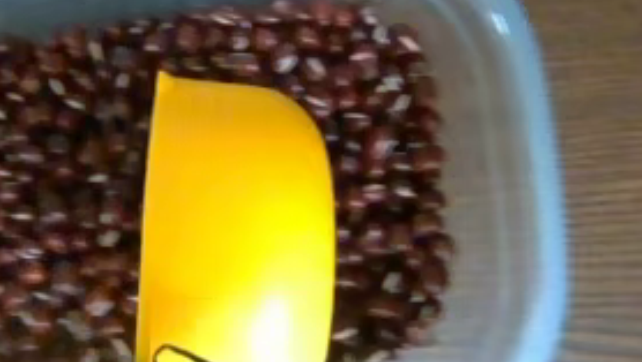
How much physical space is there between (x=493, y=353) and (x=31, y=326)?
4.00 inches

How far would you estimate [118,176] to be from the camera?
174mm

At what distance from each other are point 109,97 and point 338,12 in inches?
2.29

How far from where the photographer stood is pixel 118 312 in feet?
0.571

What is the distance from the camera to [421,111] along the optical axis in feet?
0.615

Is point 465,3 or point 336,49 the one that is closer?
point 465,3

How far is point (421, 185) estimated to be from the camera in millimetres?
191

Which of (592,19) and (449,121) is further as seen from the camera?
(592,19)

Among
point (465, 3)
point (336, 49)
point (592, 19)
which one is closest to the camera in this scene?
point (465, 3)

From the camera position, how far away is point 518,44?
0.162 metres

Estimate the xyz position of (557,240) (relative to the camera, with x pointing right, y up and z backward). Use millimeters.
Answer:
(46, -12, -164)

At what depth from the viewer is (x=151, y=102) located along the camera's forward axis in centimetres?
17.6

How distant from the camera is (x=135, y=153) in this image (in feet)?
0.574

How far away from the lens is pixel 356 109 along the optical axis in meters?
0.185

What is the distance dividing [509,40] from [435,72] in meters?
0.025

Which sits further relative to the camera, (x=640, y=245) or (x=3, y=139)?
(x=640, y=245)

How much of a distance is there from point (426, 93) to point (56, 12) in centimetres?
8.9

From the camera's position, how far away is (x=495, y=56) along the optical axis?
16.3 cm

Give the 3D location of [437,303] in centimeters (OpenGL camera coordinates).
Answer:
(2.6, -2.8, -18.7)

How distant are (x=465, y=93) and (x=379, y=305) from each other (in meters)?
0.053

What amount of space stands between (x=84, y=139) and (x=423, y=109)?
8.2 cm

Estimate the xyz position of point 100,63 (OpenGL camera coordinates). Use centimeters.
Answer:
(-5.3, 2.9, -17.5)

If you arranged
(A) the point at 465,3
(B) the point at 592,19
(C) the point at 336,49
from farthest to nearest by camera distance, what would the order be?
(B) the point at 592,19 > (C) the point at 336,49 > (A) the point at 465,3
